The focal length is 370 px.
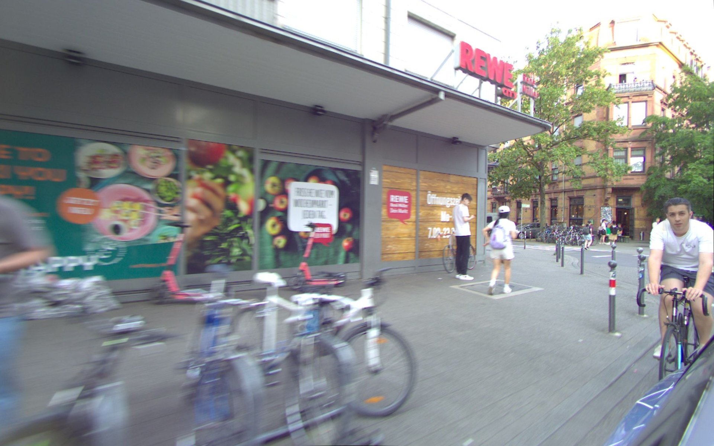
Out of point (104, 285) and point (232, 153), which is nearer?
point (104, 285)

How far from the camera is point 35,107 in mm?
4833

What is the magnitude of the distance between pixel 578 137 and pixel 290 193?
105 feet

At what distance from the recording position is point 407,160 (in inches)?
347

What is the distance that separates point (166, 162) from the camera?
579cm

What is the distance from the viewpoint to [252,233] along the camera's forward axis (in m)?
6.64

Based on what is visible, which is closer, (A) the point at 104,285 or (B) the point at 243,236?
(A) the point at 104,285

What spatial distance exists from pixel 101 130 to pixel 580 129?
3096 centimetres

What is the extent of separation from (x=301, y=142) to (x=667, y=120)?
108 ft

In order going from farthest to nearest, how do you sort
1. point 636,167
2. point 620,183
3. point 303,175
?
point 620,183 > point 636,167 > point 303,175

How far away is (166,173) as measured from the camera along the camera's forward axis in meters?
5.79

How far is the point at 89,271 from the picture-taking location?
17.2 ft

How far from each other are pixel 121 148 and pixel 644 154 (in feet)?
120

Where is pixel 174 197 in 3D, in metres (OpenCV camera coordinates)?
(-2.81, -0.32, 5.84)

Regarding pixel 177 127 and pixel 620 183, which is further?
pixel 620 183

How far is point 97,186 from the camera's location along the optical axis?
5272 millimetres

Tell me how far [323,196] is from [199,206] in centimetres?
239

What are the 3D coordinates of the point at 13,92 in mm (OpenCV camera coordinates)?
(-4358, -1565, 4745)

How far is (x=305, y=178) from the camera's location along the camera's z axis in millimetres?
7192

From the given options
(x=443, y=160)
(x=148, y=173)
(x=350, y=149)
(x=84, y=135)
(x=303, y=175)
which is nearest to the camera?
(x=84, y=135)

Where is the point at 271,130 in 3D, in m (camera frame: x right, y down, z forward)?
(-1.49, -1.57, 6.81)

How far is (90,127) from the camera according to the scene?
5244 mm

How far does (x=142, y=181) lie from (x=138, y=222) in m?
0.60
